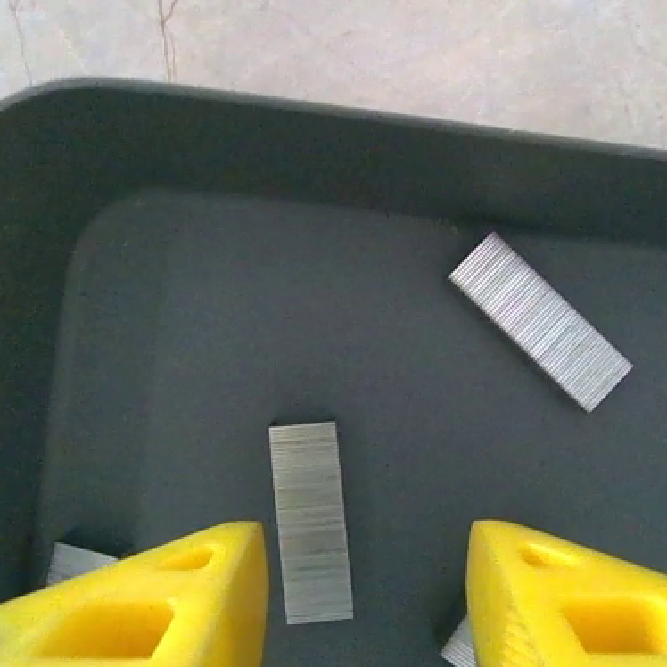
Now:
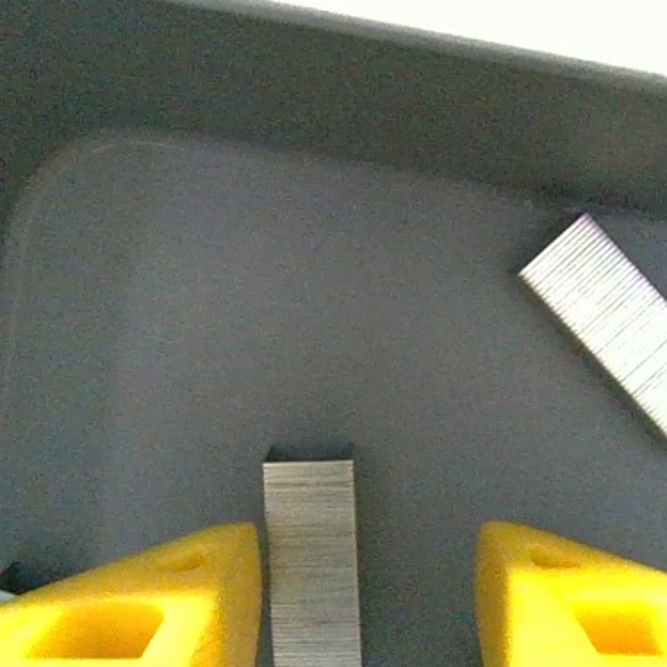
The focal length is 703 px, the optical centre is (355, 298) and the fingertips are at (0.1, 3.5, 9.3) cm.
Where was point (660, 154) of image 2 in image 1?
[542, 186]
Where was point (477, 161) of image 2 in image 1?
[411, 196]
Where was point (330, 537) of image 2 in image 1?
[322, 481]
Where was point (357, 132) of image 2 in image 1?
[325, 180]
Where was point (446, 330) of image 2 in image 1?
[398, 322]
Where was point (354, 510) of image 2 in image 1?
[338, 460]
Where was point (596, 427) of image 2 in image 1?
[512, 387]
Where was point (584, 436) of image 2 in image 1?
[504, 394]
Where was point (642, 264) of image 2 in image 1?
[537, 265]
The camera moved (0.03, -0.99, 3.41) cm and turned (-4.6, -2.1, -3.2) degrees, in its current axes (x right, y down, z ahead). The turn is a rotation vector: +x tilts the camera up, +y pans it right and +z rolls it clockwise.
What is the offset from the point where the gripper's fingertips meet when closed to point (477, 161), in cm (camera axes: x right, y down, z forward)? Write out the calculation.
Same point in image 1: (411, 196)
Lens distortion: small
Corrected for the turn = (411, 196) rotated by (4.6, 2.1, 3.2) degrees = (445, 141)
Disparity in x = 445 - 477 = -32 px
Pixels from centre = 445 - 355 = 90 px
Depth = (focal length * move right - pixels from centre * move ahead) / disparity = (703 * 0.03 - 90 * 3.41) / (-32) = (21.09 - 306.9) / (-32) = -285.81 / (-32) = 8.9 cm
Right of the camera = (x - centre x) * depth / focal length = (477 - 355) * 8.9 / 703 = 1.5 cm
Down from the camera = (y - centre y) * depth / focal length = (161 - 298) * 8.9 / 703 = -1.7 cm
Offset = (right, down, depth) - fingertips = (1.5, -1.7, 8.9) - (0.1, 3.5, 9.3) = (1.4, -5.2, -0.4) cm
If I closed now, would that point be between the fingertips? no
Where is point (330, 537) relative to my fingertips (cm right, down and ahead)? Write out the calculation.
Same point in image 1: (322, 481)
Lens distortion: small
Corrected for the turn = (322, 481) rotated by (4.6, 2.1, 3.2) degrees = (340, 420)
Disparity in y = 420 - 537 = -117 px
Pixels from centre = 420 - 298 = 122 px
Depth = (focal length * move down - pixels from centre * move ahead) / disparity = (703 * (-0.99) - 122 * 3.41) / (-117) = (-695.97 - 416.02) / (-117) = -1111.99 / (-117) = 9.5 cm
Right of the camera = (x - centre x) * depth / focal length = (330 - 355) * 9.5 / 703 = -0.3 cm
Down from the camera = (y - centre y) * depth / focal length = (537 - 298) * 9.5 / 703 = 3.2 cm
Offset = (right, down, depth) - fingertips = (-0.3, 3.2, 9.5) - (0.1, 3.5, 9.3) = (-0.4, -0.3, 0.2) cm
If I closed now, would that point be between the fingertips? yes
